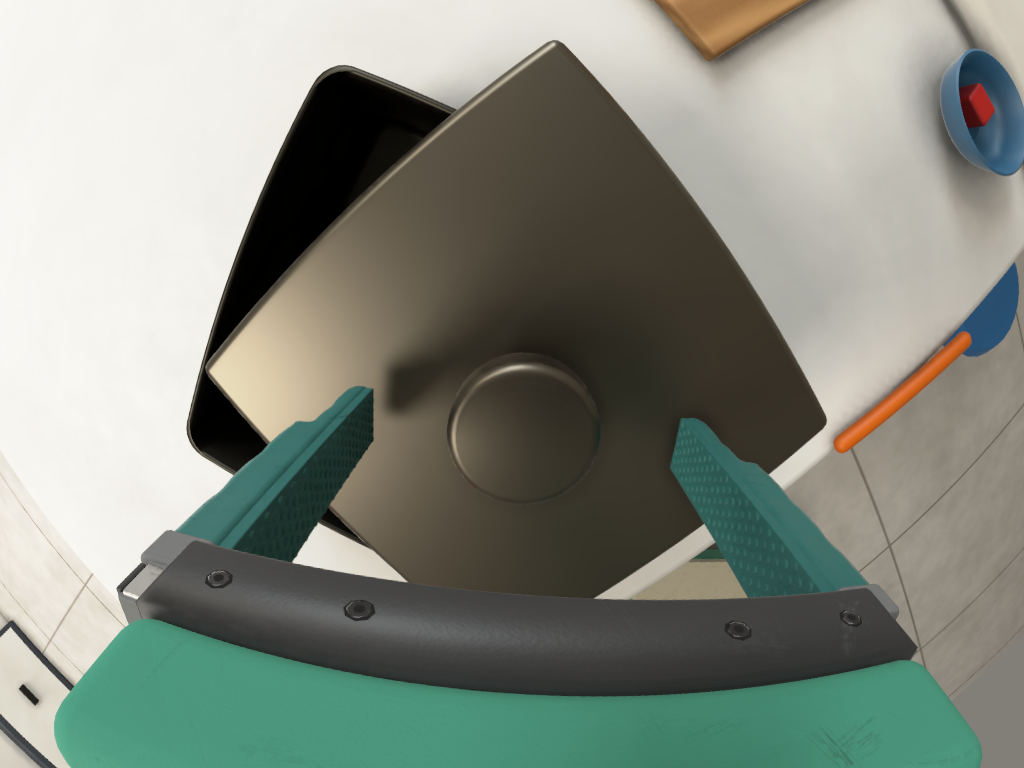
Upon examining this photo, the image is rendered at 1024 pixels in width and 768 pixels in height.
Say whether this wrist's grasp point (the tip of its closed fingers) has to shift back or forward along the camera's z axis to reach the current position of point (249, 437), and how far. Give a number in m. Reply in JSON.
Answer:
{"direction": "forward", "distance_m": 0.074}

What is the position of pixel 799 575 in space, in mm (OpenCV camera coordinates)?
(70, 47, 103)

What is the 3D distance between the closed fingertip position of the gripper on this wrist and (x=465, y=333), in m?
0.048

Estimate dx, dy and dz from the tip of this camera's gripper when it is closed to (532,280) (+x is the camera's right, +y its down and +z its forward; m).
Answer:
(0.002, -0.062, -0.002)

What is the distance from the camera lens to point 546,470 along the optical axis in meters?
0.180

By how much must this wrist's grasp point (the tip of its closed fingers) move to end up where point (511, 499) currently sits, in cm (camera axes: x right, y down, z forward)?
(-0.6, 2.4, -2.3)

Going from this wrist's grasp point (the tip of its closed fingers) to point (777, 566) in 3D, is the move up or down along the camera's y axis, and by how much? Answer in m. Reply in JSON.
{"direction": "down", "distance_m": 0.029}

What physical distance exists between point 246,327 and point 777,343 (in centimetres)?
24.8

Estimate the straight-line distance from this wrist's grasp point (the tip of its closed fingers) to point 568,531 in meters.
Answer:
0.066

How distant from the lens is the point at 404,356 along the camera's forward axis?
0.706 feet

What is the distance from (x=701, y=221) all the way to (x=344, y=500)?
0.212 meters

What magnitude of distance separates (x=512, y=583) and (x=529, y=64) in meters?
0.247

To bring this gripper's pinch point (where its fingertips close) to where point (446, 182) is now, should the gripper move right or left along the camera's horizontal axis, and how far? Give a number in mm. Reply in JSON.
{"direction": "left", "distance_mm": 33}

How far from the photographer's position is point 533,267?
0.204 metres

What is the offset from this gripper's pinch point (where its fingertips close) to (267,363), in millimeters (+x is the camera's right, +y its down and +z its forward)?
(-121, -29, 9)

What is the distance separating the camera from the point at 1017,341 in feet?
3.405

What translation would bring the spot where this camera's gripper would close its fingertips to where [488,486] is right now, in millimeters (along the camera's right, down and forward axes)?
(-15, 19, -25)

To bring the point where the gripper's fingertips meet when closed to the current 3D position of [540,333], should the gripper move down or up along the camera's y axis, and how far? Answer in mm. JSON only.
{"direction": "up", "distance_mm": 41}

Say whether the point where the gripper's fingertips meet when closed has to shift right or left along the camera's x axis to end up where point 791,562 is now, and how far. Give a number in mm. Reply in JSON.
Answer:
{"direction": "right", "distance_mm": 64}

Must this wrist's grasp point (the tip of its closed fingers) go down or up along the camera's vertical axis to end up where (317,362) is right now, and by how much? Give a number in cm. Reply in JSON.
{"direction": "up", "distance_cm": 2.9}
